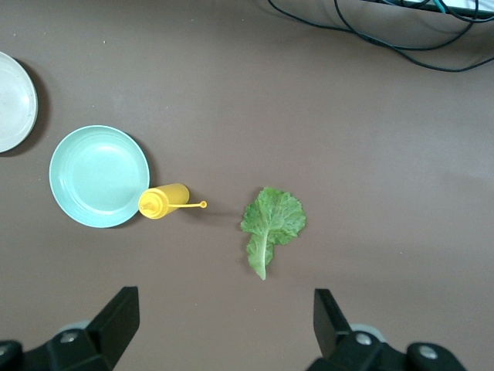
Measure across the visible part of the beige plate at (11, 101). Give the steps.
True size ≈ 15.2 cm
Opposite edges: (18, 62), (18, 144)
Size in the image = 144 - 62 = 82 px
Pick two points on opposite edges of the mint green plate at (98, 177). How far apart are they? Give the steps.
True size ≈ 20.0 cm
Opposite edges: (77, 221), (119, 130)
Size in the image = sqrt((119 - 77)^2 + (221 - 130)^2) = 100 px
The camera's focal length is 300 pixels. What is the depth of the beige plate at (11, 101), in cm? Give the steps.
Depth = focal length * true size / size in the image = 300 * 15.2 / 82 = 55.6 cm
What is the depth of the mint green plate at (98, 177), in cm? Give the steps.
Depth = focal length * true size / size in the image = 300 * 20.0 / 100 = 60.0 cm
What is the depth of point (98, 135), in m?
0.579
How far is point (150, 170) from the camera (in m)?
0.595
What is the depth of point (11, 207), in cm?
61.1
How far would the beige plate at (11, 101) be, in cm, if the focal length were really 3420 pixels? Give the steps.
Depth = focal length * true size / size in the image = 3420 * 15.2 / 82 = 634.0 cm
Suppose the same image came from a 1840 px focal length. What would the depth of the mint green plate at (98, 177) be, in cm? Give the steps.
Depth = focal length * true size / size in the image = 1840 * 20.0 / 100 = 368.0 cm
